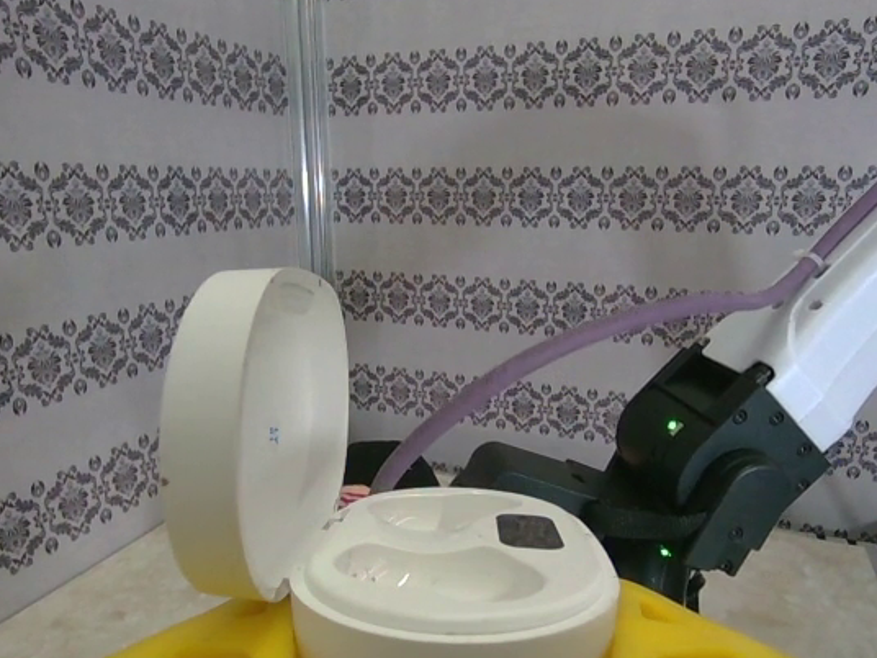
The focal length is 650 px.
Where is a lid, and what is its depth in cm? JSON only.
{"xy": [241, 352], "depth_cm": 7.8}
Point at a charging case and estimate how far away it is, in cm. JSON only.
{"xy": [416, 642], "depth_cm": 6.9}
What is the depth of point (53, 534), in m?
0.581
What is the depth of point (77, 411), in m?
0.593
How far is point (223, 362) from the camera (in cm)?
7.7
